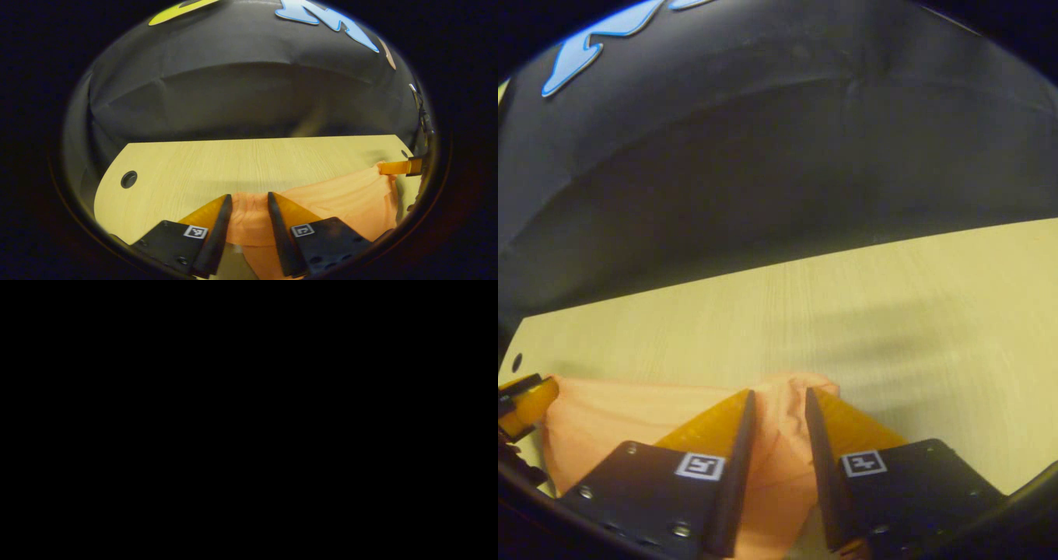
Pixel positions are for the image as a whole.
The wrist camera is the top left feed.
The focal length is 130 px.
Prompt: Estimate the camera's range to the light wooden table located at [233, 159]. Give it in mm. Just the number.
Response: 273

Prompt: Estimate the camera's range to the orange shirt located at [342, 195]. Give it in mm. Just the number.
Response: 148

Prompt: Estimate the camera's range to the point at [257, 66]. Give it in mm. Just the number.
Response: 231

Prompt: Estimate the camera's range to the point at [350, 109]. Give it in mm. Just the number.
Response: 291

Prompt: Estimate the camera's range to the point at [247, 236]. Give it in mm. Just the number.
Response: 109

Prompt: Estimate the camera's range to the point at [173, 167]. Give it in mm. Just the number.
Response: 250

